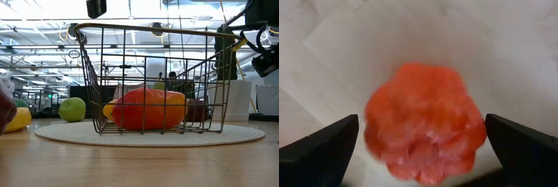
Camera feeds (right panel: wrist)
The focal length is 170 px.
Distance from the fingertips to the orange pepper located at 424,122: 0.7 inches.
